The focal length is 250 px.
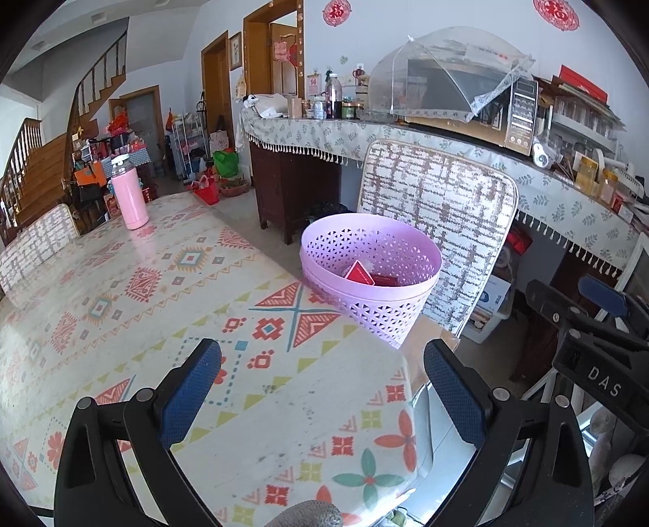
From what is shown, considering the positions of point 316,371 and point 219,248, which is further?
point 219,248

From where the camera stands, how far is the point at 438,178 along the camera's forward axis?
515 millimetres

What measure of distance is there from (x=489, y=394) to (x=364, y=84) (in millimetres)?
1488

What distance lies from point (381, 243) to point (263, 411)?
362 millimetres

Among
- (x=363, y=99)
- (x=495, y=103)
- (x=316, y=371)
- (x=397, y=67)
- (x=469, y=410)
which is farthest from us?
(x=363, y=99)

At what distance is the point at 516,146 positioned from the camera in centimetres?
55.9

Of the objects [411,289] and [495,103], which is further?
[495,103]

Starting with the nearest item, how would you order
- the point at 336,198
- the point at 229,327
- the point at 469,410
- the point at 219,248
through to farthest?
the point at 469,410
the point at 229,327
the point at 219,248
the point at 336,198

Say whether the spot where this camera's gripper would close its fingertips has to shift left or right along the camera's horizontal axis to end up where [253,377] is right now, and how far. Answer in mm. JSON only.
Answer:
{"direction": "left", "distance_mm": 67}

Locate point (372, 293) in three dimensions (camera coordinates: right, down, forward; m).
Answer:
(0.056, 0.027, 0.280)

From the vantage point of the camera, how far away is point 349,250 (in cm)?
47.6

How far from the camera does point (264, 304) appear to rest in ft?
0.96

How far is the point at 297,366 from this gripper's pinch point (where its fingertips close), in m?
0.12

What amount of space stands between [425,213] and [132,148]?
119.87 inches

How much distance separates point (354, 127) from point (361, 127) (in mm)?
35

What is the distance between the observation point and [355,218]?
0.44m

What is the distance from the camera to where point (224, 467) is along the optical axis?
0.14 metres

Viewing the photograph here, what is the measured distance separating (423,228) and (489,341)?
937mm

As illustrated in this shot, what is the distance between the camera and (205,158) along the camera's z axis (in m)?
3.38

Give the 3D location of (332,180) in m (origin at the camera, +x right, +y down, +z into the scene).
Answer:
(0.068, -0.668, 1.785)

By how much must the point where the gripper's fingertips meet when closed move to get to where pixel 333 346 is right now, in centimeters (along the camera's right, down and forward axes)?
(1.1, 4.3, 11.6)

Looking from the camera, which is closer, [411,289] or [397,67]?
[411,289]

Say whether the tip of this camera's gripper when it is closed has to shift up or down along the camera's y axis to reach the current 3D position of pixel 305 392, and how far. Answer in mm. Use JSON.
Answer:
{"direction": "down", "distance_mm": 76}

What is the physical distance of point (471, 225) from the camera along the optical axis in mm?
492

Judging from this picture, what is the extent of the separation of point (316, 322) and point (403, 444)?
0.518 feet

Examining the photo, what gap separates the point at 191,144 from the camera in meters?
3.15

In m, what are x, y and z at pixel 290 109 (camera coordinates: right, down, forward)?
(-0.188, -0.927, 1.218)
